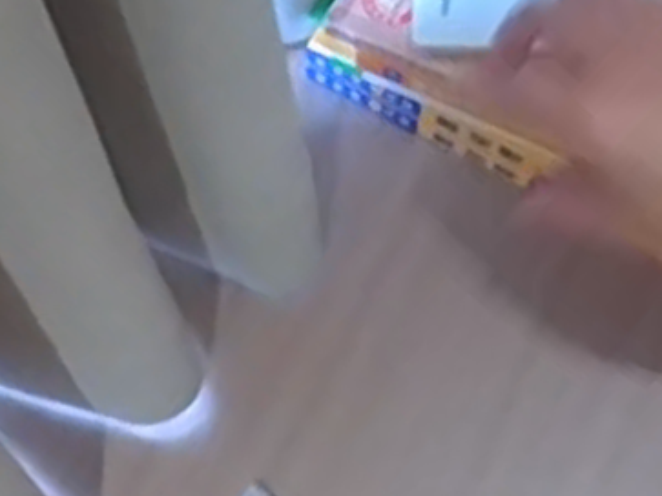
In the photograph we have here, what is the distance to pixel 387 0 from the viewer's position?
1.981ft

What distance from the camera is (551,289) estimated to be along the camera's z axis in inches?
25.38

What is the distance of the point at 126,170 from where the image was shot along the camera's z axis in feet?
1.854

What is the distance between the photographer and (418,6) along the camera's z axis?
1.946 feet

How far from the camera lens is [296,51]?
66.9 cm

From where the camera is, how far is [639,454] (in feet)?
1.958

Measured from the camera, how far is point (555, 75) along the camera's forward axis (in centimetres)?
48.4

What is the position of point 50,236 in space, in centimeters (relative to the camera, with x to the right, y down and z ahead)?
(-8.8, -0.3, 42.1)

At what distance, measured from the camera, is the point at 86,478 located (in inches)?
23.85

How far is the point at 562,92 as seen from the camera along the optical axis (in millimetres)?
483

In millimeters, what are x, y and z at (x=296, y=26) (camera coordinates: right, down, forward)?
(-17, -108, 662)

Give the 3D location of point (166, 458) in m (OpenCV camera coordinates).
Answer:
(-0.074, 0.095, 0.598)

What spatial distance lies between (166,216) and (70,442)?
0.378ft
